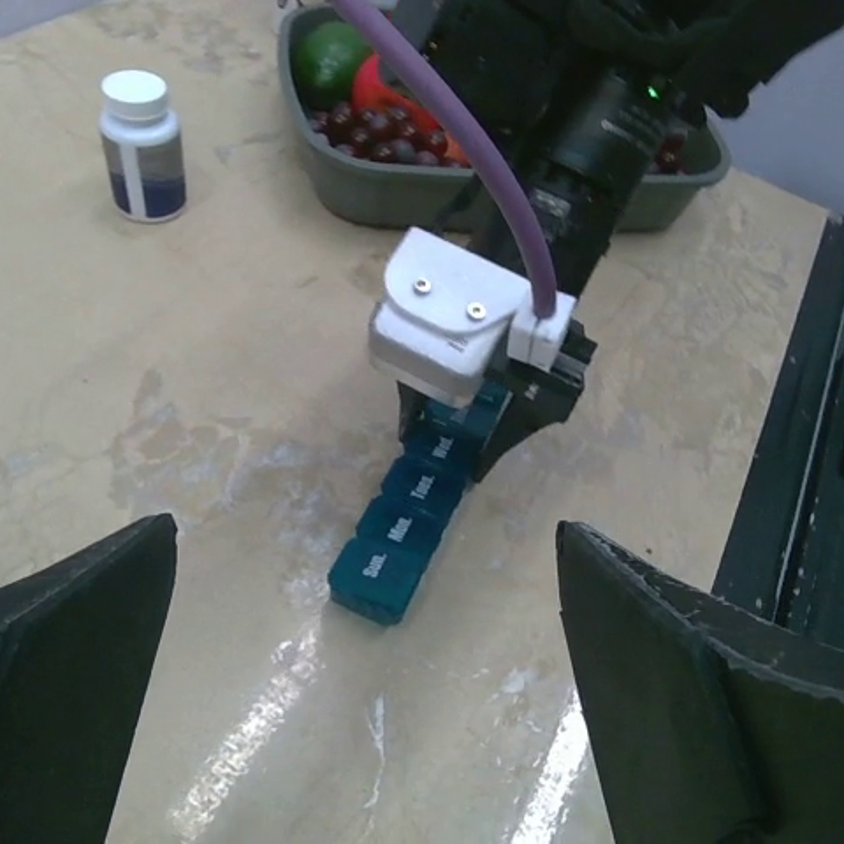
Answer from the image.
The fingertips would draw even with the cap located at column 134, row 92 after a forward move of 0.357 m.
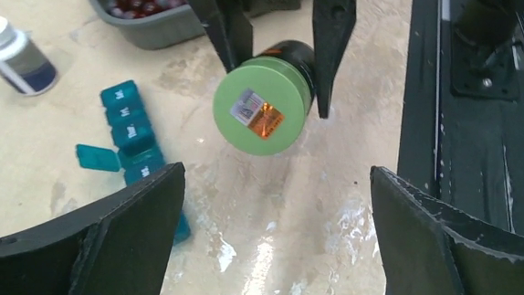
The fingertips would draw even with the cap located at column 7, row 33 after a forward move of 0.241 m.
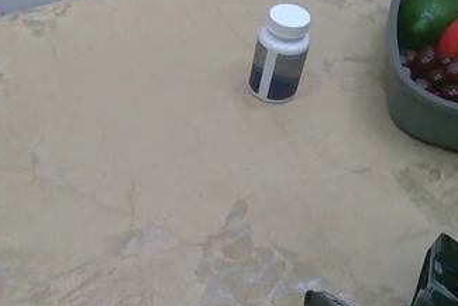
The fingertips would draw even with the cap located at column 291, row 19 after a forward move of 0.391 m.
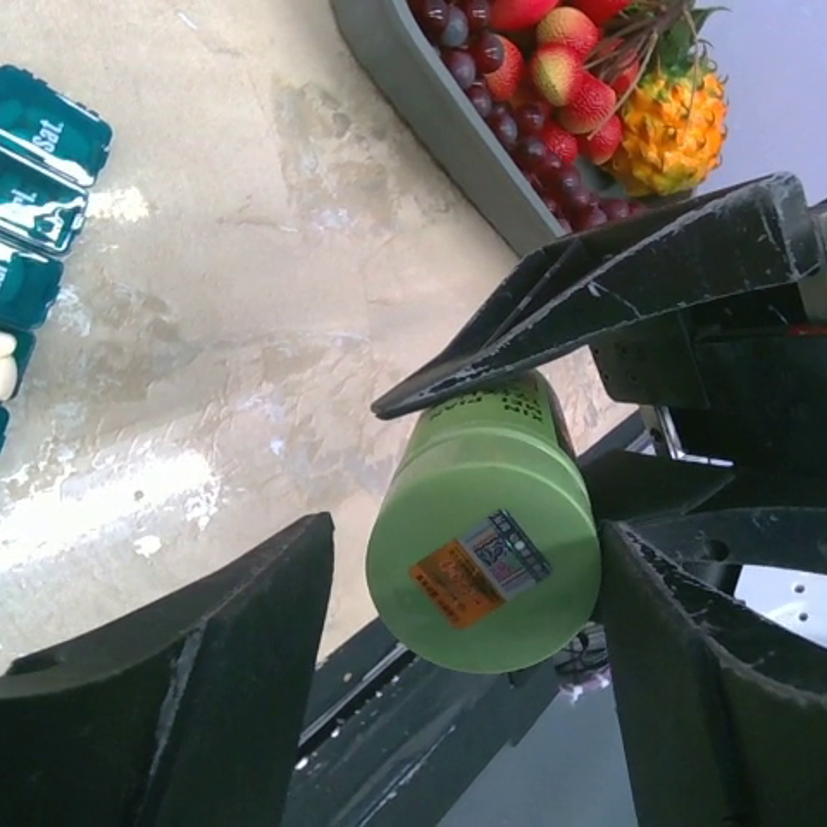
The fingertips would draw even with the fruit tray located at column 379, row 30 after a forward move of 0.292 m.
